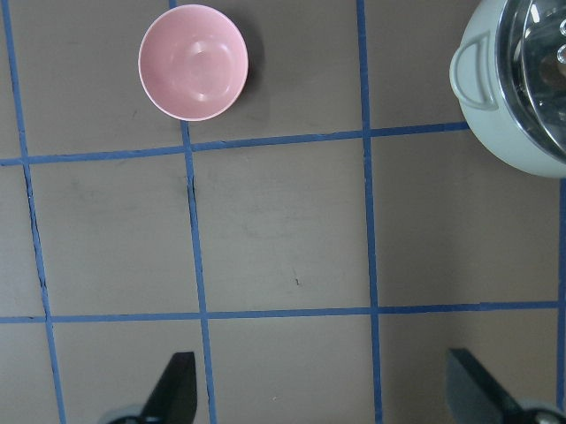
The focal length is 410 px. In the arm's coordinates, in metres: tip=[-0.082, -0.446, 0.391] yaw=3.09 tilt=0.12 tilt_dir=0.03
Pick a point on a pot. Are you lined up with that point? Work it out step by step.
Pot: at (508, 66)
Where the gripper would land: (329, 222)
Error right in the image: about 0.167 m
Error up in the image: about 0.166 m
Image right, in the arm's axes = (cos(yaw), sin(yaw)) = (cos(3.09), sin(3.09)) = (-0.999, 0.052)
Image up, in the arm's axes = (-sin(yaw), cos(yaw)) = (-0.052, -0.999)
Move = error right * image right + error up * image up = 0.167 * (-0.999, 0.052) + 0.166 * (-0.052, -0.999) = (-0.175, -0.157) m
Goal = tip + move = (-0.082, -0.446) + (-0.175, -0.157) = (-0.257, -0.603) m
Distance to move = sqrt((-0.175)^2 + (-0.157)^2) = 0.235 m
Lined up (within 0.02 m)? 0.235 >= 0.02, so no
